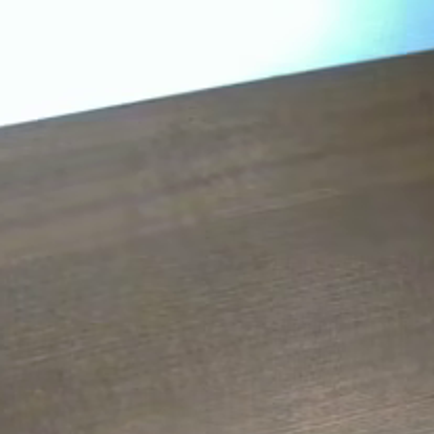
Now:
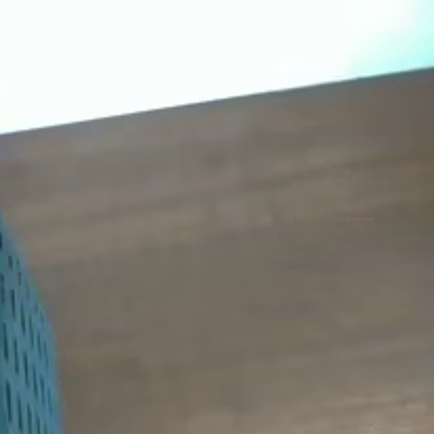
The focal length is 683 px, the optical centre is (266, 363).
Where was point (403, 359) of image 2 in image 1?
[332, 352]
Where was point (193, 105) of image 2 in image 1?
[109, 105]
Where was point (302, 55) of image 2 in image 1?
[217, 52]
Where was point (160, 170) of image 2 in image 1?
[77, 173]
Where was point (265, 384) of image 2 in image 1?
[195, 385]
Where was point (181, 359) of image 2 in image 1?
[108, 365]
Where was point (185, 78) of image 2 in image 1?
[98, 78]
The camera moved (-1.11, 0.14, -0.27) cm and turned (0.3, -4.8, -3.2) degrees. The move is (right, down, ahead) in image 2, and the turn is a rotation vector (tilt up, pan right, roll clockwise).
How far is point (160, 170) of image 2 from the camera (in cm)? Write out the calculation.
Match in image 1: (77, 173)
Lens distortion: small
With the camera's turn undone = (77, 173) rotated by (-0.3, 4.8, 3.2) degrees = (148, 172)
Shift in x = 148 − 160 = -12 px
Pixels from centre = 148 − 266 = -118 px
Depth = (focal length × move right − pixels from centre × move ahead) / shift = (683 × (-1.11) − (-118) × (-0.27)) / (-12) = (-758.13 − 31.86) / (-12) = -789.99 / (-12) = 65.8 cm
